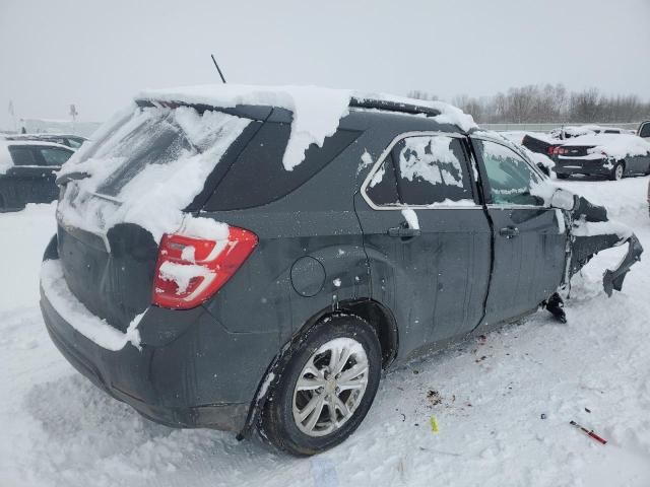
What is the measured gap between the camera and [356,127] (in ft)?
8.02

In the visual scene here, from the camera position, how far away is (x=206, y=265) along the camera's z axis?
1881 millimetres

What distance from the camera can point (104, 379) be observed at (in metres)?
2.09

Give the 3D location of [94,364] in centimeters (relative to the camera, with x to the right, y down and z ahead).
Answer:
(-104, 55, 211)

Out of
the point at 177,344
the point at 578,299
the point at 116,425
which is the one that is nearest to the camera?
the point at 177,344

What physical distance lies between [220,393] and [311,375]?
0.49 metres

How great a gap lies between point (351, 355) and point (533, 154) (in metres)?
2.85

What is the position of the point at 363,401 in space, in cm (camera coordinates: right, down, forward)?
(21, 88, 258)

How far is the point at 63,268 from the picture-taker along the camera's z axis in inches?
103

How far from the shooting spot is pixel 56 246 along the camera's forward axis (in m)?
2.78

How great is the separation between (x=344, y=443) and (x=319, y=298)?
0.94m

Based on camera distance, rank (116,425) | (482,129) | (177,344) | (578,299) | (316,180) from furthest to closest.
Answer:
(578,299)
(482,129)
(116,425)
(316,180)
(177,344)

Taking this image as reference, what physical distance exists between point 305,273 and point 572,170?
45.0ft

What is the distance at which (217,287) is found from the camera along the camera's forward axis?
190 centimetres

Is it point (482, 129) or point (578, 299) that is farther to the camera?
point (578, 299)

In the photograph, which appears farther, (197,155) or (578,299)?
(578,299)

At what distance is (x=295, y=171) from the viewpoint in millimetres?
2182

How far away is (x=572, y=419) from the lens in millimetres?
2715

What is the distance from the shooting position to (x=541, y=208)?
349 centimetres

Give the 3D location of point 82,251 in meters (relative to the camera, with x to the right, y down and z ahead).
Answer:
(-1.20, 0.04, 2.30)

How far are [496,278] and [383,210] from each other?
1154mm

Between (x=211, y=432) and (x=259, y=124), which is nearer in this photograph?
(x=259, y=124)

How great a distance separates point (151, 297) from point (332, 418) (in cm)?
117
